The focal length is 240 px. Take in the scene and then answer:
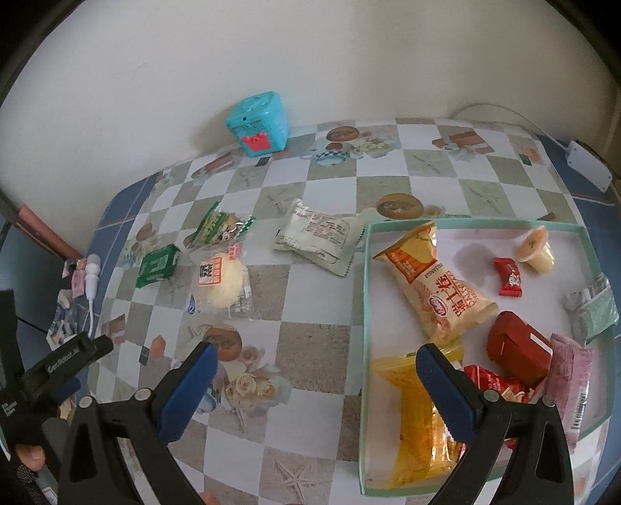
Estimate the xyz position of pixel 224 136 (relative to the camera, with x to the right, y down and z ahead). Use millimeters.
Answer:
(-181, -277, 400)

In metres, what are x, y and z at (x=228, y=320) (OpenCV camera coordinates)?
(-0.092, 0.050, 0.241)

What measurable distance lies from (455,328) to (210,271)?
22.1 centimetres

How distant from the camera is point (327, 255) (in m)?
0.23

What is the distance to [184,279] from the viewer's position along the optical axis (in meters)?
0.28

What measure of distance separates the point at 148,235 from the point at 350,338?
0.39m

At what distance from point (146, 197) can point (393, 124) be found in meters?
0.53

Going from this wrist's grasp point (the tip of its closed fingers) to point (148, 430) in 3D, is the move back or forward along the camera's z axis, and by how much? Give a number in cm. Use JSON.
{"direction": "back", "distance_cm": 8.4}

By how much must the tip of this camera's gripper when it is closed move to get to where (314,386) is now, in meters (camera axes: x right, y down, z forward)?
(-0.001, 0.062, 0.063)

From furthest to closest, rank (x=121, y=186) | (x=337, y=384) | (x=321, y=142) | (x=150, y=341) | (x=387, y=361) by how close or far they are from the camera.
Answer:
(x=121, y=186)
(x=321, y=142)
(x=150, y=341)
(x=337, y=384)
(x=387, y=361)

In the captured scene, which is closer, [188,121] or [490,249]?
[490,249]

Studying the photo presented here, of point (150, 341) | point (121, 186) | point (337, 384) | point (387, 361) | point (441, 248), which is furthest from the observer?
point (121, 186)

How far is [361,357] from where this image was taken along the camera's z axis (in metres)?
0.19

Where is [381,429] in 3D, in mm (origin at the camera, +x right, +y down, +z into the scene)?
(55, 126, 159)

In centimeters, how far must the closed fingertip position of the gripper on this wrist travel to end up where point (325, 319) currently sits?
8.8

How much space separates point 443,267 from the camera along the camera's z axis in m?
0.16

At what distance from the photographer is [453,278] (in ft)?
0.52

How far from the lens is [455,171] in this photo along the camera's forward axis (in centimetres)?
25.4

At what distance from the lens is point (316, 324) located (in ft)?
0.71

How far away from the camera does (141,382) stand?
0.23 metres

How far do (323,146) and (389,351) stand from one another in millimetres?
304

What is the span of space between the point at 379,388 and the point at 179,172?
52.5 centimetres

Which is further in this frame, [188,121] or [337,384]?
[188,121]

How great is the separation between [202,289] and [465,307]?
0.753ft

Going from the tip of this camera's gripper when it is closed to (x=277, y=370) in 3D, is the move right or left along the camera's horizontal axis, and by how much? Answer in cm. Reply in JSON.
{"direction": "left", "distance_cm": 3.5}

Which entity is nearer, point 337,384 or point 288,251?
point 337,384

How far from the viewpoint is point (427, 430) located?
0.12m
